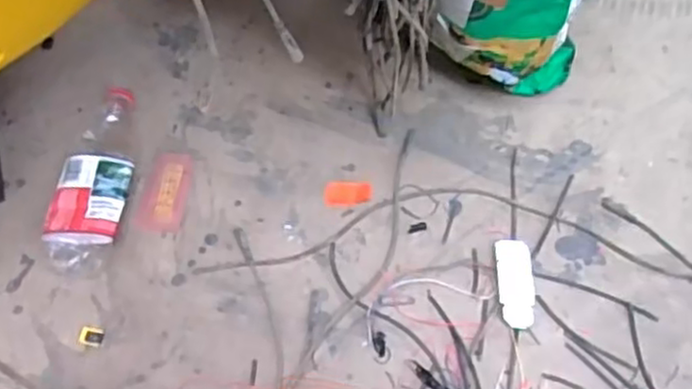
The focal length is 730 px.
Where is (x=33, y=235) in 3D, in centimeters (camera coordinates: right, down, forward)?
(-32.8, 4.3, 77.1)

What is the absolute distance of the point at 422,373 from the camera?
71.9cm

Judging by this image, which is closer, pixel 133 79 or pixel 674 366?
pixel 674 366

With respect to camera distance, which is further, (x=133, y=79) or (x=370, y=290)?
(x=133, y=79)

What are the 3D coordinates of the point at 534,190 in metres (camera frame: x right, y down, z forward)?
(0.205, -0.005, 0.799)

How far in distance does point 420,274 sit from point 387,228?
0.201 feet

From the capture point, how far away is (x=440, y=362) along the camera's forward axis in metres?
0.727

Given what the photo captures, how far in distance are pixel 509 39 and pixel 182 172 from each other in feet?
1.216

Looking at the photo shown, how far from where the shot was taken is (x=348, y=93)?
0.847 m

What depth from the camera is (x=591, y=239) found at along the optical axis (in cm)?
77.7

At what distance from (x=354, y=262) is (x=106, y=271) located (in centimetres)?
25.7

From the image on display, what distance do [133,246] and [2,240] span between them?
13.9cm

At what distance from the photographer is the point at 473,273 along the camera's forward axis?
0.763 m

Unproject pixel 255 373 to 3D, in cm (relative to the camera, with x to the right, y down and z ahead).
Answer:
(-8.9, 17.5, 72.0)

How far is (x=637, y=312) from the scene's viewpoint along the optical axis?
0.745 metres

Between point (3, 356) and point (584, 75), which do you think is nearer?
point (3, 356)

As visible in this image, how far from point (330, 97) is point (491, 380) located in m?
0.357

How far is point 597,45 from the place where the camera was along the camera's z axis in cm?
87.1

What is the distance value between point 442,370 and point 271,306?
0.183 metres

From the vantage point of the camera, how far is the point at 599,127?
0.828 metres

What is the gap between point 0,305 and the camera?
74.4 centimetres
